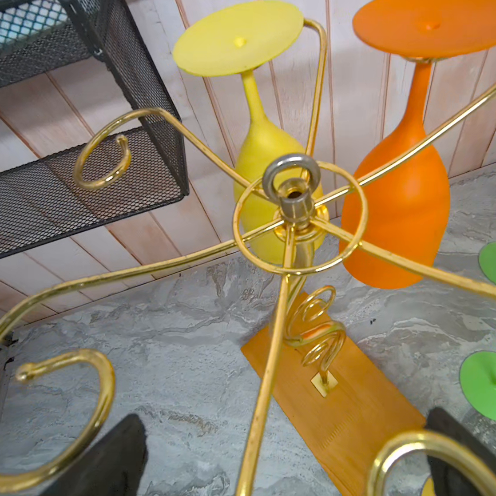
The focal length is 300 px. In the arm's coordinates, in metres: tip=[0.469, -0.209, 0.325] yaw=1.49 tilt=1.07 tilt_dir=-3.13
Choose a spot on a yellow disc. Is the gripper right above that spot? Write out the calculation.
Yellow disc: at (240, 36)
Going straight down, the gripper lands at: (327, 457)
Gap right in the picture ~ -0.018 m
Gap up in the picture ~ 0.168 m
Picture right, in the arm's axes = (cos(yaw), sin(yaw)) = (cos(1.49), sin(1.49)) = (0.081, 0.997)
Picture up, in the arm's axes = (-sin(yaw), cos(yaw)) = (-0.997, 0.081)
Move = gap right * picture right + gap up * picture up = -0.018 * (0.081, 0.997) + 0.168 * (-0.997, 0.081) = (-0.169, -0.004) m
Goal = tip + move = (0.469, -0.209) + (-0.169, -0.004) = (0.300, -0.213) m
Length of the move = sqrt((-0.169)**2 + (-0.004)**2) = 0.169 m
Lined up (within 0.02 m)? 0.169 >= 0.02, so no
